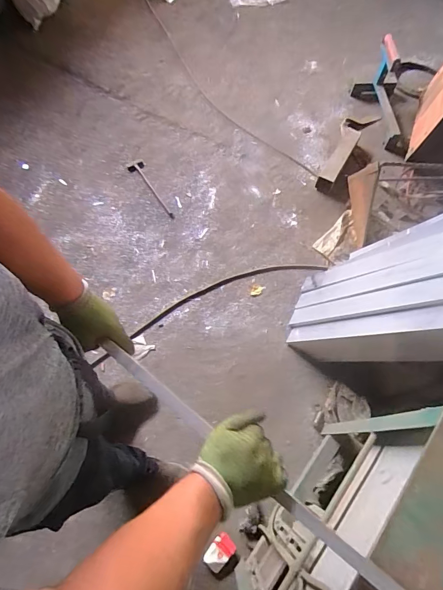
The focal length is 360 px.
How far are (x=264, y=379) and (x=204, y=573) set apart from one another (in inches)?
26.08

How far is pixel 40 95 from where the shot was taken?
1908mm

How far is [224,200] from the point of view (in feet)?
5.55

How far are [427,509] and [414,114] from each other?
1795mm

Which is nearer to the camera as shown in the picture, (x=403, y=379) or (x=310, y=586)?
(x=310, y=586)

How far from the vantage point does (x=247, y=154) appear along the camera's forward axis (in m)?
1.76

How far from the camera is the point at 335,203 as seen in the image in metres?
1.66

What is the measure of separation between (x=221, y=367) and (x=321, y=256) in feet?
2.09

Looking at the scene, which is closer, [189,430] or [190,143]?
[189,430]

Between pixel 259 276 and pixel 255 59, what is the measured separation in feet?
4.12

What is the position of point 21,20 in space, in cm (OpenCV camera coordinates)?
(-108.1, -148.4, 197.0)

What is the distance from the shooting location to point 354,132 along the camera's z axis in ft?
5.78

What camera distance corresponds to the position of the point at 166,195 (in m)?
1.70

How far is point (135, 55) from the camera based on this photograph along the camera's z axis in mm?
1982

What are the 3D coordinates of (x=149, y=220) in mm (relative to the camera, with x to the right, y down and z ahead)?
(-328, -340, 1656)

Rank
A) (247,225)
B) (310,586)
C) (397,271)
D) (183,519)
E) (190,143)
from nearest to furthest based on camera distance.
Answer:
(183,519)
(310,586)
(397,271)
(247,225)
(190,143)

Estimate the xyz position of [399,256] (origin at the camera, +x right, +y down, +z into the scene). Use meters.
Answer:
(0.546, -0.119, 1.116)

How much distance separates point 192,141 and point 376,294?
3.969ft

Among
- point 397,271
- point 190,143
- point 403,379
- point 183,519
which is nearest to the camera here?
point 183,519

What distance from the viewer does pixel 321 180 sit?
1.68 metres

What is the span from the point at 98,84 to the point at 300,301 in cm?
158.3

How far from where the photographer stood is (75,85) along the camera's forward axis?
1.94m
